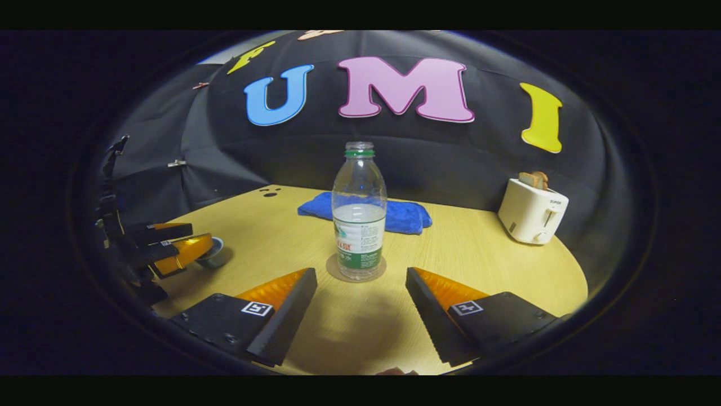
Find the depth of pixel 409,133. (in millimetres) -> 462
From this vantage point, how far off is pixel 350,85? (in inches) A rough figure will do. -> 16
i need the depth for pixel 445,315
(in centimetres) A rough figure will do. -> 7
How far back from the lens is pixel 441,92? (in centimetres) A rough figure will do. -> 34
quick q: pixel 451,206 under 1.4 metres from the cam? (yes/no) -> yes
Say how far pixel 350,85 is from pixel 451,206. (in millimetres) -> 537
